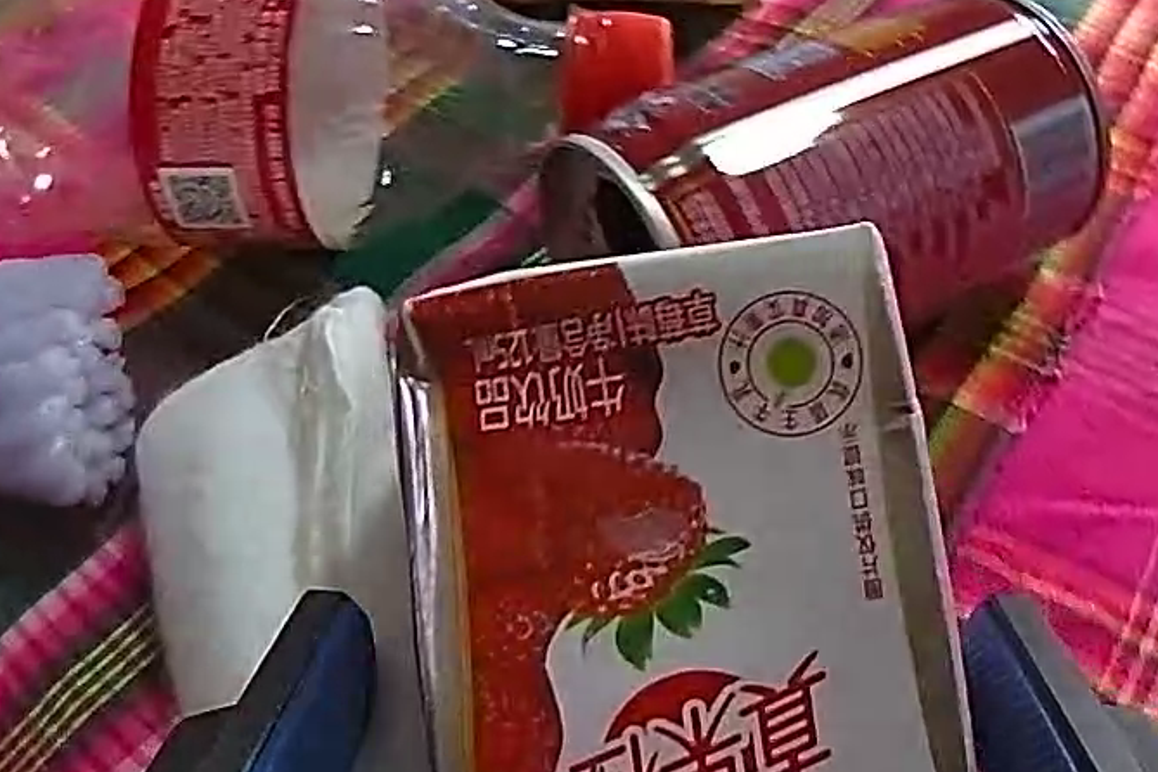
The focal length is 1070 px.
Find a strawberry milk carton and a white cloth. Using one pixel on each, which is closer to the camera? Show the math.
Strawberry milk carton: pixel (675, 523), depth ≈ 10.3 cm
White cloth: pixel (270, 468), depth ≈ 13.9 cm
Depths: 10.3 < 13.9
Closer to the camera: strawberry milk carton
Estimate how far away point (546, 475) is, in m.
0.11
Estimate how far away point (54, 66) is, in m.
0.17
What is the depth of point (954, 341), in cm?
18.1
